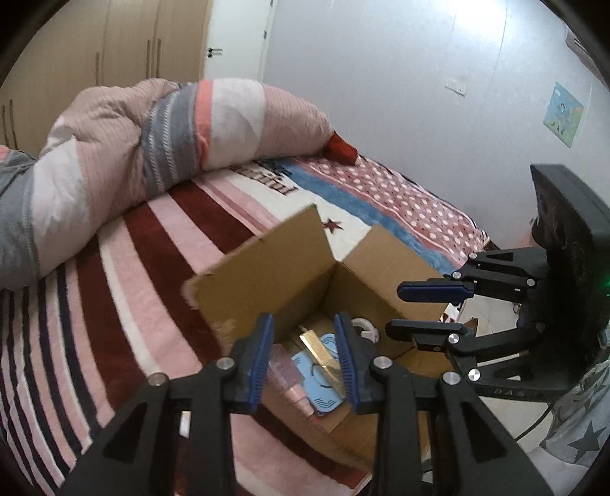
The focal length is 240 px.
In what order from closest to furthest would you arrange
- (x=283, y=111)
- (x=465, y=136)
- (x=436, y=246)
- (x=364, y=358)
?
1. (x=364, y=358)
2. (x=436, y=246)
3. (x=283, y=111)
4. (x=465, y=136)

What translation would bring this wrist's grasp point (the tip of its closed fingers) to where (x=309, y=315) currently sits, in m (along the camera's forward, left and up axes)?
(0.193, -0.009, -0.046)

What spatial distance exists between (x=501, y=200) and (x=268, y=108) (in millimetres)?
1761

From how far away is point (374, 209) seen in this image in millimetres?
553

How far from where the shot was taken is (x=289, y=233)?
0.215 metres

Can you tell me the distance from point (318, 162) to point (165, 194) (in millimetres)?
471

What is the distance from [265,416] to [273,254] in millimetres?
197

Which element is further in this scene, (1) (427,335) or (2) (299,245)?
(2) (299,245)

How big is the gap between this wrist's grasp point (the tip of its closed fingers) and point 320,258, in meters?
0.122

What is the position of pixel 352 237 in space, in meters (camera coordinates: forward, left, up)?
(0.470, -0.100, 0.041)

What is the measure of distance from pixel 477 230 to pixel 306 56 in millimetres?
2333

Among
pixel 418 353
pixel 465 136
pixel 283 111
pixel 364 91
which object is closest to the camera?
pixel 418 353

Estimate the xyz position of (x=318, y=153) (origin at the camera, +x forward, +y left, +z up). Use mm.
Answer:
(725, -48, 348)

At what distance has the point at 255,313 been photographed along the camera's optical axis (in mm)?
194

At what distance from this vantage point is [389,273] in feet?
0.810

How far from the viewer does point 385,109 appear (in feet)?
5.203

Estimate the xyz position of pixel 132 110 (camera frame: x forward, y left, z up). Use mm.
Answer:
(346, 392, 338)

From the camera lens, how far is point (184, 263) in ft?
1.194

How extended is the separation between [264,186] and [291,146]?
176 millimetres

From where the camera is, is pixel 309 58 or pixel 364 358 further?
pixel 309 58

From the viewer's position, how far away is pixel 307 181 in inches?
24.31

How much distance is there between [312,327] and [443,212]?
570 millimetres

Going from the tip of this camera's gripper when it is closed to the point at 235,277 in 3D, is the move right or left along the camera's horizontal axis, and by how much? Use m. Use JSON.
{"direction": "left", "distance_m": 0.053}

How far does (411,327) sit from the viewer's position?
0.135m

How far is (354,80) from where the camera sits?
1598 millimetres

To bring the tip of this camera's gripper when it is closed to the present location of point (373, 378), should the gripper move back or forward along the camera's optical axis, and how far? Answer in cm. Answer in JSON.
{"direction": "back", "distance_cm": 5.5}
